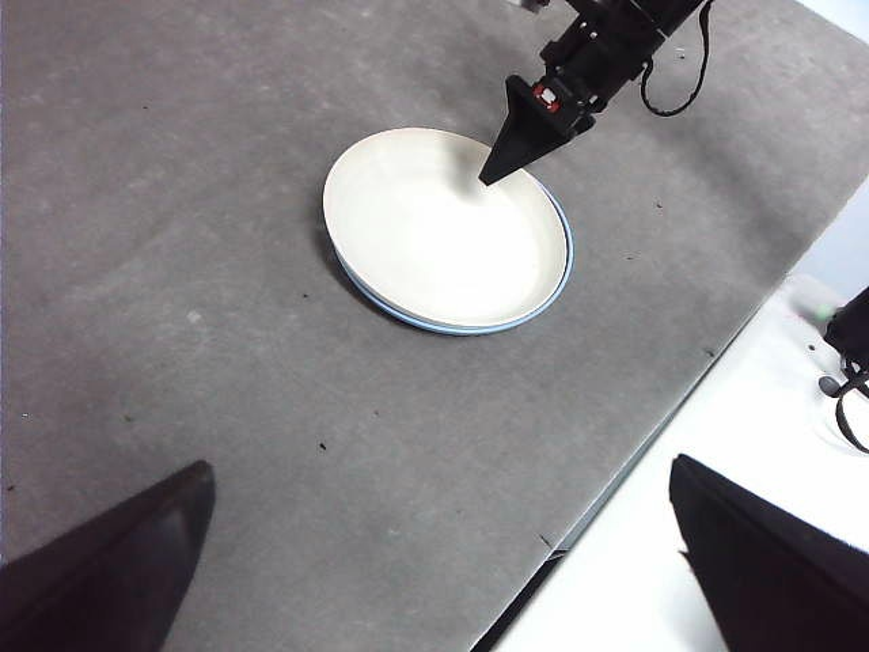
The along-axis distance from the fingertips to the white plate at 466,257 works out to 38.9 centimeters.
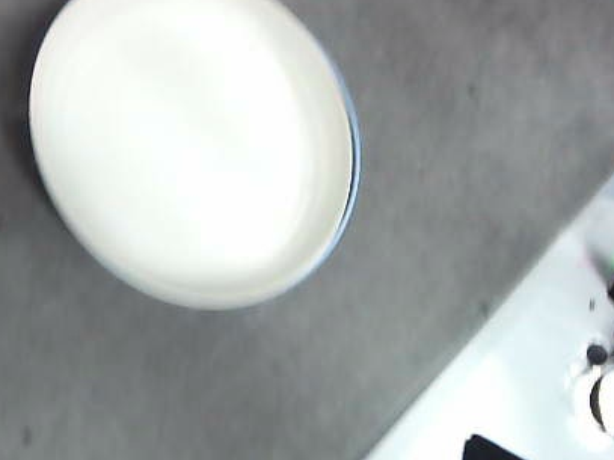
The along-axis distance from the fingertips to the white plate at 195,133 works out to 32.5 centimeters.
